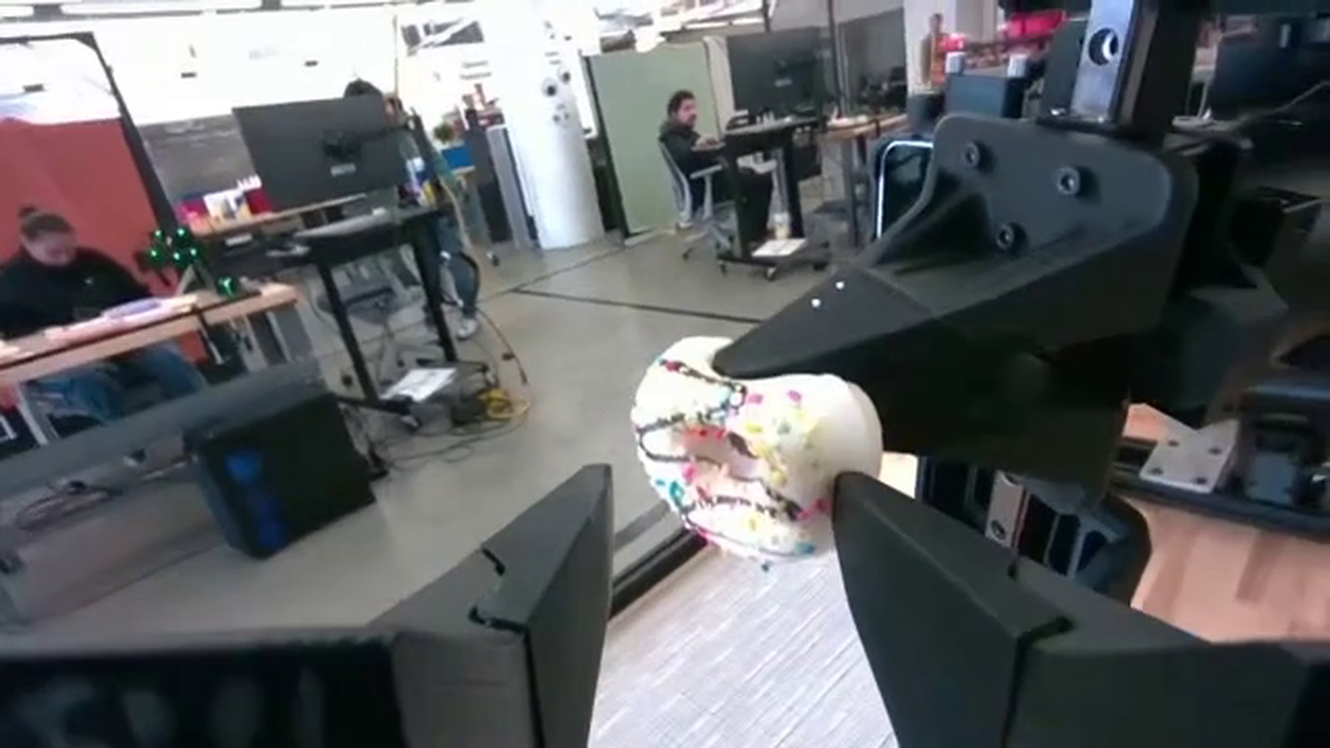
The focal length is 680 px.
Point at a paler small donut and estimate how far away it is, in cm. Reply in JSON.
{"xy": [751, 443], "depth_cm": 11.1}
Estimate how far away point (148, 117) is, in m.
3.778
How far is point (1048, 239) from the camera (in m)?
0.128
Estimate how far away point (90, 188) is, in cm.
302.2
